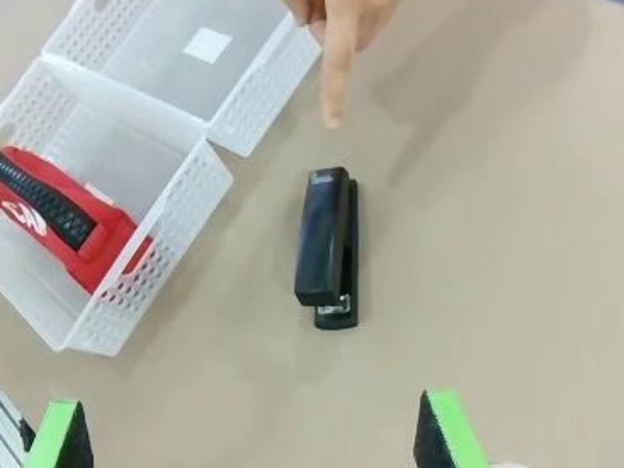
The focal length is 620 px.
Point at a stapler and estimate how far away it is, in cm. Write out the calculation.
Pixel: (327, 239)
Opposite edges: (326, 169), (326, 329)
Span in pixels = 329 − 169 = 160 px
True span ≈ 11.9 cm
Distance = focal length × true span / span in pixels = 620 × 11.9 / 160 = 46.1 cm
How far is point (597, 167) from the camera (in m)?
0.401
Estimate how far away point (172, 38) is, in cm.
66.4
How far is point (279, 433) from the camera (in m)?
0.438
